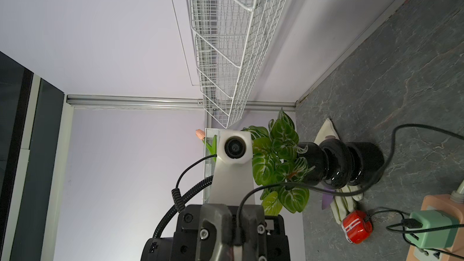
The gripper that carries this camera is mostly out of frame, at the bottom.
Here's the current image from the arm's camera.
**Question:** How far to go forward till I'm level with the green power adapter at column 438, row 239? Round it. Reply in plain English.
**Answer:** Counting only the direction the gripper points, the green power adapter at column 438, row 239 is ahead of the jaw tips by 5 inches.

**Question:** What lateral offset do the fingertips have to make up to be aligned with the green power adapter at column 438, row 239? Round it. Reply in plain English.
**Answer:** The side-to-side move that centers the gripper on the green power adapter at column 438, row 239 is 10 inches right.

